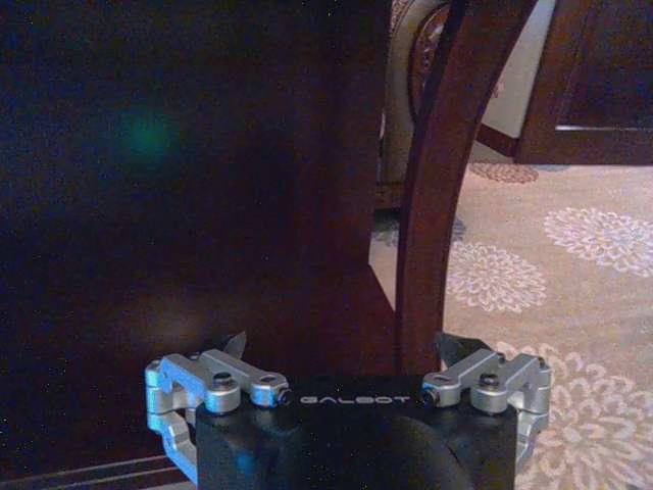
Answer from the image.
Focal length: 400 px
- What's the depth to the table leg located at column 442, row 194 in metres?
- 0.512 m
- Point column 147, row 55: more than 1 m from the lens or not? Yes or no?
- no
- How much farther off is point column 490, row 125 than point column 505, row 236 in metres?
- 0.778 m
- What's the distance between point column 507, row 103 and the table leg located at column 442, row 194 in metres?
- 1.721 m
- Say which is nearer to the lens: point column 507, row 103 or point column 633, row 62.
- point column 633, row 62
